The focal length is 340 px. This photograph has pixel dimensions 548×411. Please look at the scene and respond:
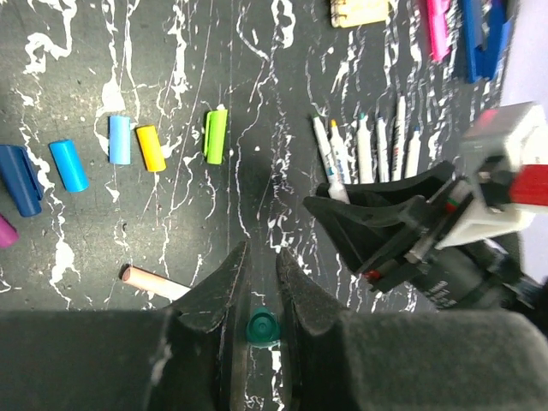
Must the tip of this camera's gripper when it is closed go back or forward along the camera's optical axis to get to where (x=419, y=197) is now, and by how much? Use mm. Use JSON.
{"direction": "forward", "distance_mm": 58}

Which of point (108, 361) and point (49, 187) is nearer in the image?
point (108, 361)

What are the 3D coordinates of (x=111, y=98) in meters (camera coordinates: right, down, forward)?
(-0.099, -0.070, 0.212)

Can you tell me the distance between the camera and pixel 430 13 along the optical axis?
1.341ft

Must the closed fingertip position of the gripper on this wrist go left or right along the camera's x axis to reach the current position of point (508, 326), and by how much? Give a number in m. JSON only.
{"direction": "right", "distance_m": 0.026}

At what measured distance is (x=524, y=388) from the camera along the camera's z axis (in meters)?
0.029

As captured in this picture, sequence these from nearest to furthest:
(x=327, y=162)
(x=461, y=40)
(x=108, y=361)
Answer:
(x=108, y=361) → (x=327, y=162) → (x=461, y=40)

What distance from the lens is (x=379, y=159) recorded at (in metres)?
0.404

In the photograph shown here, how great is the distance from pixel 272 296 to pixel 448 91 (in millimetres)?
392

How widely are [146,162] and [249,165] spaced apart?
91 mm

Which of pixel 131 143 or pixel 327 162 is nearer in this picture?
pixel 131 143

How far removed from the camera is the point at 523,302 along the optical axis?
0.203 meters

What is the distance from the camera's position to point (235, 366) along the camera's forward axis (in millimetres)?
82

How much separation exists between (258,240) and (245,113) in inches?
4.53

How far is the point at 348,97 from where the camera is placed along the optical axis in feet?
1.157

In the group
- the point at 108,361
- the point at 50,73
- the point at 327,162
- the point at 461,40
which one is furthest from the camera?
the point at 461,40

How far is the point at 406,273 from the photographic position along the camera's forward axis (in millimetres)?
225

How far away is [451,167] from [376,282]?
3.91 inches

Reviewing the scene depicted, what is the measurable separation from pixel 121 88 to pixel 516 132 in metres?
0.222

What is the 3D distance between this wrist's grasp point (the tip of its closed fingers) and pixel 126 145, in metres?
0.126

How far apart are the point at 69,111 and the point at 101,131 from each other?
2.0 centimetres

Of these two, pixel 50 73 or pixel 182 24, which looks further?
pixel 182 24

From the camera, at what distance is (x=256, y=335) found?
0.372ft

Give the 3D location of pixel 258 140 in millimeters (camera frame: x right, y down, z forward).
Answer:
(-9, -58, 291)

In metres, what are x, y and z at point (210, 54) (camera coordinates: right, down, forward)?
(-0.043, -0.113, 0.247)

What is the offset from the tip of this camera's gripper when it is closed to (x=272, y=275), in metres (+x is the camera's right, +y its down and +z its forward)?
(0.007, 0.049, 0.188)

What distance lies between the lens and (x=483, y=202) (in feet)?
0.569
